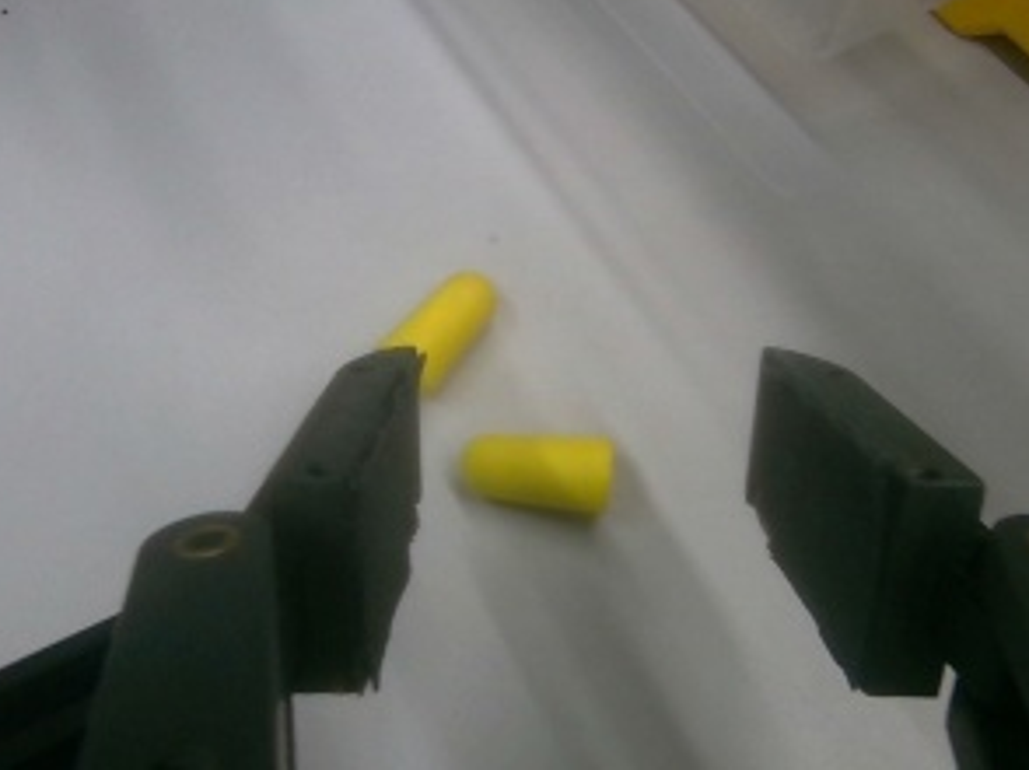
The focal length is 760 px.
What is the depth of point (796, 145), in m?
0.168
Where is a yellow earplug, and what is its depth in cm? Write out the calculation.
Location: (442, 323)
Edge pixels: (423, 302), (466, 348)
Size in the image = √((466 - 423)² + (348 - 302)²) = 63 px
True size ≈ 1.1 cm
Distance = focal length · true size / size in the image = 760 · 1.1 / 63 = 13.3 cm
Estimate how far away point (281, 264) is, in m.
0.146
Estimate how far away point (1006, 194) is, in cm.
16.5
